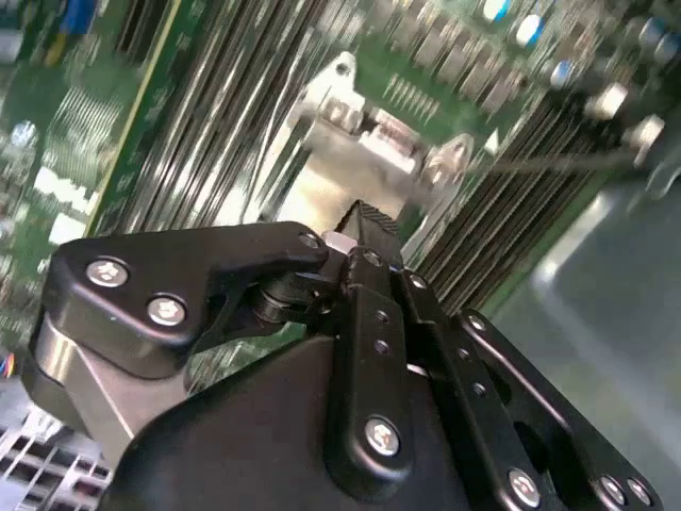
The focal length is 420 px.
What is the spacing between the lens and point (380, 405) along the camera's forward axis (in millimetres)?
70

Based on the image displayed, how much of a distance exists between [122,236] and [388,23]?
12.1 cm

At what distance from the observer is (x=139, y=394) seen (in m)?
0.07

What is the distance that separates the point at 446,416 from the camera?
84mm

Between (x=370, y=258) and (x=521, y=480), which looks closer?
(x=521, y=480)

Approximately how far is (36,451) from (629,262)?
30.8 centimetres

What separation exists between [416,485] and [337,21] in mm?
146

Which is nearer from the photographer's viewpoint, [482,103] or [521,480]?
[521,480]

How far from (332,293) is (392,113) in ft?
0.27

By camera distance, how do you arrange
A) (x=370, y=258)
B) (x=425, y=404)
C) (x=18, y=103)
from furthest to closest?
1. (x=18, y=103)
2. (x=370, y=258)
3. (x=425, y=404)

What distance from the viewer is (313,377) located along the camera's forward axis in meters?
0.08

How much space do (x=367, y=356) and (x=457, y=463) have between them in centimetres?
2.5

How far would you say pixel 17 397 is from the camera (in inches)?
9.17

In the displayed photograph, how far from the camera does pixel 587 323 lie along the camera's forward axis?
0.525 ft

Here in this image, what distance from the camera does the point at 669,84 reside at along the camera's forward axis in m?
0.16

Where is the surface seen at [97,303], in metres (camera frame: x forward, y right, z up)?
(0.065, -0.037, -0.008)

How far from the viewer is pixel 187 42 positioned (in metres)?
0.14

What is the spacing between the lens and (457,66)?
6.06 inches

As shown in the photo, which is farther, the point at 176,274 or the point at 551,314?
the point at 551,314

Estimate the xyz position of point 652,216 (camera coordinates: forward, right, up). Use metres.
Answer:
(0.159, 0.120, 0.014)

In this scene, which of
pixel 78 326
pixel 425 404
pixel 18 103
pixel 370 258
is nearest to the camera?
pixel 78 326

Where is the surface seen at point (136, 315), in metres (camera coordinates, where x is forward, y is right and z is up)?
(0.066, -0.032, -0.010)
